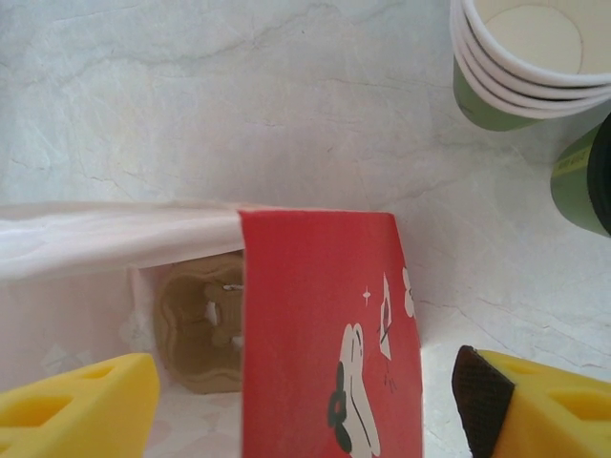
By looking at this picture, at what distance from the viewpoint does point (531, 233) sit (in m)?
0.265

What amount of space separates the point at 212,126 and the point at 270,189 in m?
0.079

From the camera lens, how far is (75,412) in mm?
65

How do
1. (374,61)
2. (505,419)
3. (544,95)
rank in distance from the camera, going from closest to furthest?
1. (505,419)
2. (544,95)
3. (374,61)

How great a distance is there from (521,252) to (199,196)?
0.267 meters

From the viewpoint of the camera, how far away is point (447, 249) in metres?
0.283

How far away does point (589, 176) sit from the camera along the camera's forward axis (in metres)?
0.166

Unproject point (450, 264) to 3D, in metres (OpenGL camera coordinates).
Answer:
(0.113, -0.026, -0.283)

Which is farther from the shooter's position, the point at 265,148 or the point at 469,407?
the point at 265,148

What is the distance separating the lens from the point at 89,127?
0.374m

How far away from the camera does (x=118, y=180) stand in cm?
36.7

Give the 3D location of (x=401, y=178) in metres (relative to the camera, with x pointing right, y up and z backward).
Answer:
(0.077, 0.040, -0.289)

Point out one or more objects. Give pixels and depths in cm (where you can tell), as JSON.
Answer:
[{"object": "brown cardboard cup holder", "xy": [200, 324], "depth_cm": 30.5}, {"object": "red side wall", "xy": [330, 334]}]

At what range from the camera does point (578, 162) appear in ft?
0.641

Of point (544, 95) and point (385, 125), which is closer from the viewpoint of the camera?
point (544, 95)

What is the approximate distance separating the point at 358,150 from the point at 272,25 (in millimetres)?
129

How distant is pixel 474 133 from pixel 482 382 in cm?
23.6

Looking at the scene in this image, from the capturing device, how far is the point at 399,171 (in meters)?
0.289
